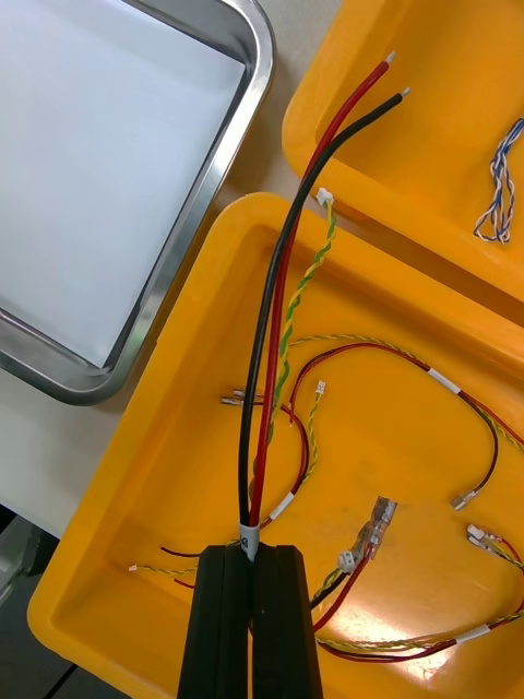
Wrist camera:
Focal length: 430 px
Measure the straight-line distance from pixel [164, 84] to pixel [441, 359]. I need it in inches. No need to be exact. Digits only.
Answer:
9
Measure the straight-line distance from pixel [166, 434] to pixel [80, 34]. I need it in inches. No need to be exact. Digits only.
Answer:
10
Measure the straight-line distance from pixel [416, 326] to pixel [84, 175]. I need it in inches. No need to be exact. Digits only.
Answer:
9
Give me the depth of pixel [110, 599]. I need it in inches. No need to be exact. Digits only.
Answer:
12
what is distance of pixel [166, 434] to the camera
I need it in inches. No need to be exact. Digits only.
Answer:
12
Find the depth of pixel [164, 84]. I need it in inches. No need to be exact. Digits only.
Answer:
10
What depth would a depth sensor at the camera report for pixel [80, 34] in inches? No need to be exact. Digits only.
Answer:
10
